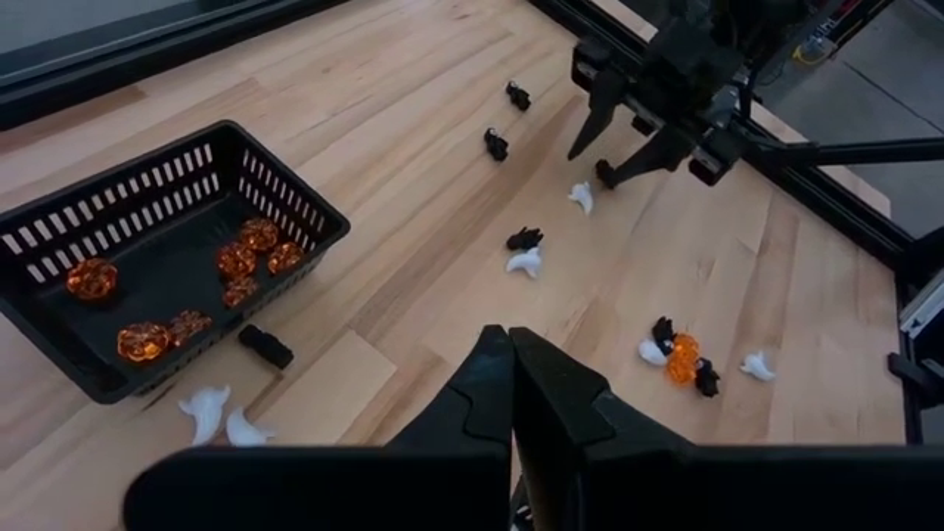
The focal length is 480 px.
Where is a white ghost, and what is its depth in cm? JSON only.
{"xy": [204, 404], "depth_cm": 26.0}
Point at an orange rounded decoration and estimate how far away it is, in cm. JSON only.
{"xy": [93, 275], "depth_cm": 26.8}
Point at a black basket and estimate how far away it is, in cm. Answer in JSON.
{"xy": [152, 214], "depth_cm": 29.6}
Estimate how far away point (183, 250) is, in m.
0.30
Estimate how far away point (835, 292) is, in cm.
55.1
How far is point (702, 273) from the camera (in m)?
0.48
